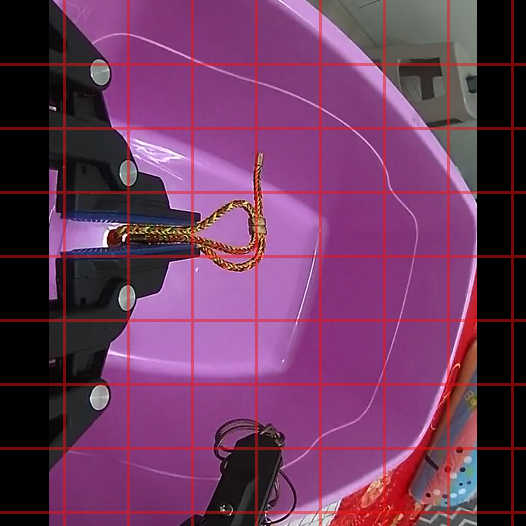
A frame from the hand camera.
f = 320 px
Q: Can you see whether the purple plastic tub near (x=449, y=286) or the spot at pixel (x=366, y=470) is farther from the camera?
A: the purple plastic tub near (x=449, y=286)
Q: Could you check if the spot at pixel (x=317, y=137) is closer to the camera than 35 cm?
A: yes
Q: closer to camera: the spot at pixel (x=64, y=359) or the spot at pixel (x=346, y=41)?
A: the spot at pixel (x=64, y=359)
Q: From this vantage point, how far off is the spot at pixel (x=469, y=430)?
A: 77.1 cm
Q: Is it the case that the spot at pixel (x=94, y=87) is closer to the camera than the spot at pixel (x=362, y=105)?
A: yes
